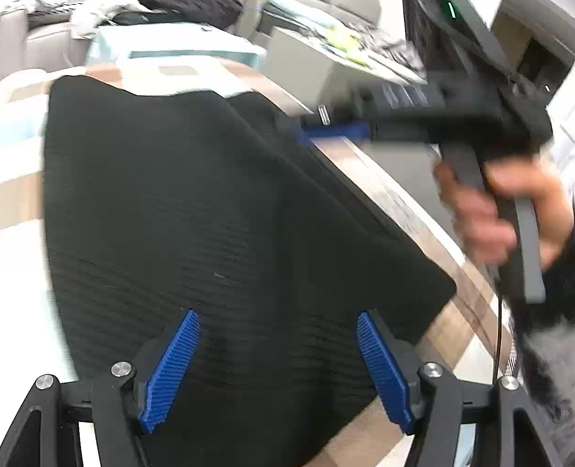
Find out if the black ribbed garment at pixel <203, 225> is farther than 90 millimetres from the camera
yes

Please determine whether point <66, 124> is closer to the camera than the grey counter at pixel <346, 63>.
yes

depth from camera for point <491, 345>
It's roughly 23.6 centimetres from the lens.

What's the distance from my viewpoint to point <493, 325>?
Depth: 25.8 centimetres.

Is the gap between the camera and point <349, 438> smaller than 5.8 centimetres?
no

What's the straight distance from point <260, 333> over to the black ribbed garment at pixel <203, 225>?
~8.6 centimetres

